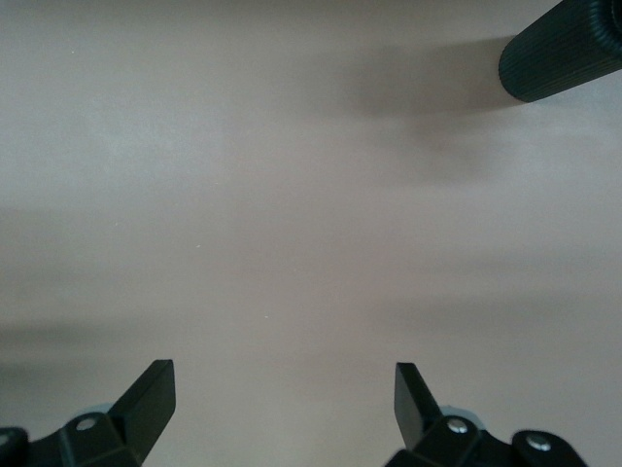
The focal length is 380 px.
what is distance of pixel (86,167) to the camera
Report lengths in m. 0.565 meters or so.
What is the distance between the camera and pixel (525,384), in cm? Somewhere near 59.6 centimeters.
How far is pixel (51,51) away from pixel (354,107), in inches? Roughly 17.7 inches in a straight line.
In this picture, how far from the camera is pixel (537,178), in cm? The depth is 55.2 centimeters.
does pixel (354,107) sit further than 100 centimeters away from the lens no
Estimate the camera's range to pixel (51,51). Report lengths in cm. Its depth is about 54.3 centimeters.
